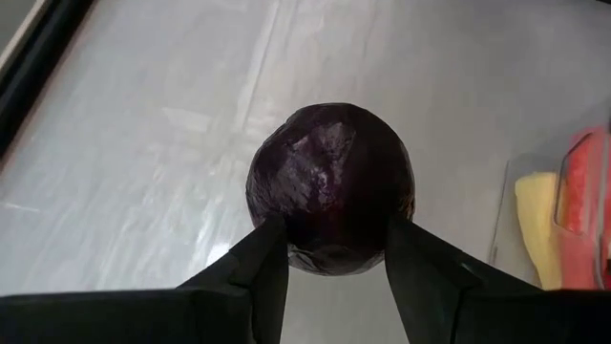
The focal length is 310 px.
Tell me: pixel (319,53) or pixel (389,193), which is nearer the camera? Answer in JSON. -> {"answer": "pixel (389,193)"}
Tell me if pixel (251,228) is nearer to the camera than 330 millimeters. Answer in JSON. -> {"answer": true}
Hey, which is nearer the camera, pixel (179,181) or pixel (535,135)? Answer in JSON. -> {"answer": "pixel (179,181)"}
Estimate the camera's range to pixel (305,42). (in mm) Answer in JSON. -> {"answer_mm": 311}
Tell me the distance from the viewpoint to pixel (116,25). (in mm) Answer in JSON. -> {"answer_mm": 291}
